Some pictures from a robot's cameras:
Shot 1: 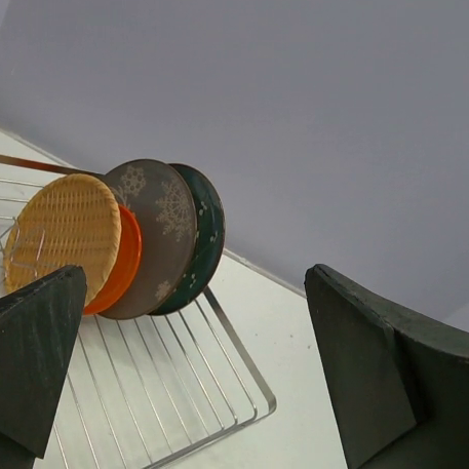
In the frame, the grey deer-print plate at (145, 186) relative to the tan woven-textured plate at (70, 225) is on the right.
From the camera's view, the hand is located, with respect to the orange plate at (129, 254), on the right.
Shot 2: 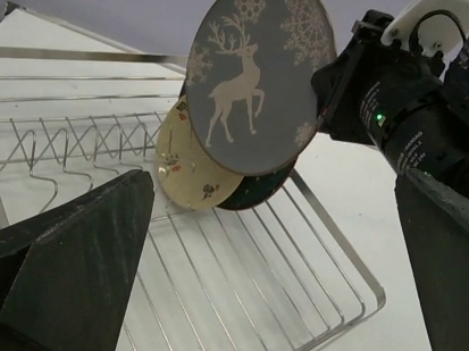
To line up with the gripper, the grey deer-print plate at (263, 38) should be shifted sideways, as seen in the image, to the right.
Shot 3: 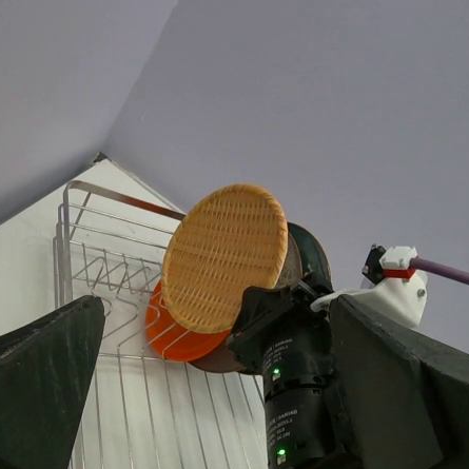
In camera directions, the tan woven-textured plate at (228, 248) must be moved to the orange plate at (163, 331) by 8.2 cm left, 10.3 cm down and 4.3 cm forward.
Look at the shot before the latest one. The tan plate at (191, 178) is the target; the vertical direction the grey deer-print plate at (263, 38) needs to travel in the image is down.
